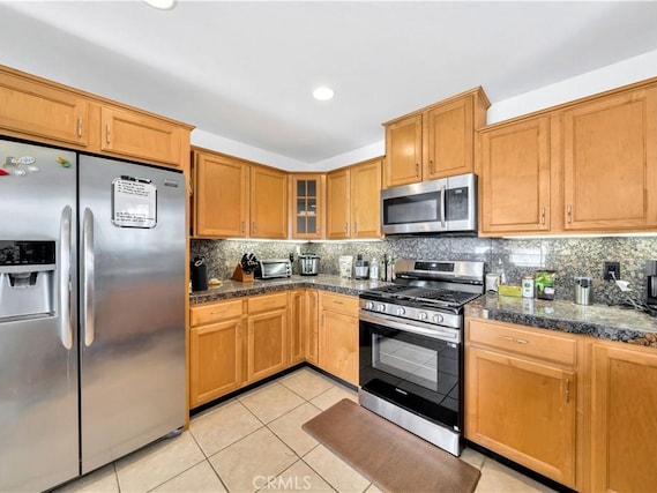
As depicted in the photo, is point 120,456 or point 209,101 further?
point 209,101

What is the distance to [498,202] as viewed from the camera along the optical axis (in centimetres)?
194

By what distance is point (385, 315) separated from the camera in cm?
209

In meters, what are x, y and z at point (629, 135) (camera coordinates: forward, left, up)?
(1.50, -1.73, 0.63)

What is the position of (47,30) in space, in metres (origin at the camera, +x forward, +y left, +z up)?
(1.47, 1.52, 1.17)

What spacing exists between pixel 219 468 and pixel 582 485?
1990 millimetres

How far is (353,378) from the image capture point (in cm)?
243

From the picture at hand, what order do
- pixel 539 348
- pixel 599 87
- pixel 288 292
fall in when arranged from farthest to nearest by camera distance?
pixel 288 292 → pixel 599 87 → pixel 539 348

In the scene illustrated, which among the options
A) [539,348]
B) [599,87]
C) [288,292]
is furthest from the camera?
[288,292]

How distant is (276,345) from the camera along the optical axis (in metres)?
2.62

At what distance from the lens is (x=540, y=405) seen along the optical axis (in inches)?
57.2

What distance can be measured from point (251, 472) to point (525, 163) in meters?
2.68

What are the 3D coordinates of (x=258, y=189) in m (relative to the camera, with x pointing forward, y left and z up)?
(2.92, 0.76, 0.61)

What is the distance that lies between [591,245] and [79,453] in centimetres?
340

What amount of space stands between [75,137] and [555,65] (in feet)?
9.83

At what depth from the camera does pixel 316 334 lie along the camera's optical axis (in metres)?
2.73

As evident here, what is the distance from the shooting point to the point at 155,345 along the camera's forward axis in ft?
5.81

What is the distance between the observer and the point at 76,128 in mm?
1548

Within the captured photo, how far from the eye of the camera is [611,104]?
5.06 ft

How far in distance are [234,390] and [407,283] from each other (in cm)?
185

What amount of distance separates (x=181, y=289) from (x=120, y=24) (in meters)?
1.54

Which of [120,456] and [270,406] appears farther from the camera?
[270,406]

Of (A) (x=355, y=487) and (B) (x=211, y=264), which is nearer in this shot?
(A) (x=355, y=487)
